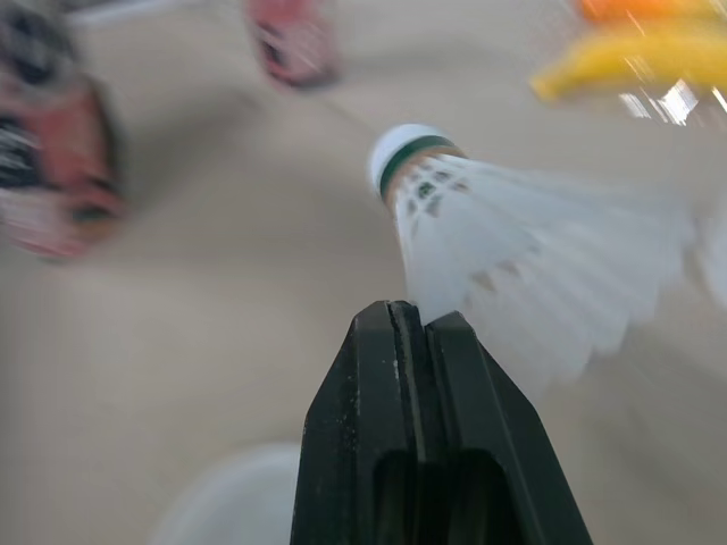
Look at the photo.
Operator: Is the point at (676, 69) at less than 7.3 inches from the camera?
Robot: nope
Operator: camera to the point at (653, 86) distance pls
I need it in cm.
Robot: approximately 29.3 centimetres
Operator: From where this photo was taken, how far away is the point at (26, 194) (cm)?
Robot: approximately 20.9 centimetres
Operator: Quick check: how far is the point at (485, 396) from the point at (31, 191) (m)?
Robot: approximately 0.236 metres
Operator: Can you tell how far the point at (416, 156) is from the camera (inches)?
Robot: approximately 4.4 inches
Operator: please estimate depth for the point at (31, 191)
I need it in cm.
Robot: approximately 20.9 centimetres
